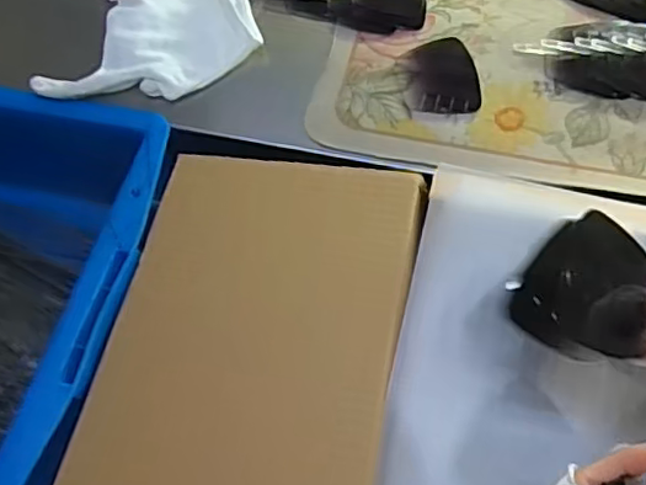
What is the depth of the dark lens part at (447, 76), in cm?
54.5
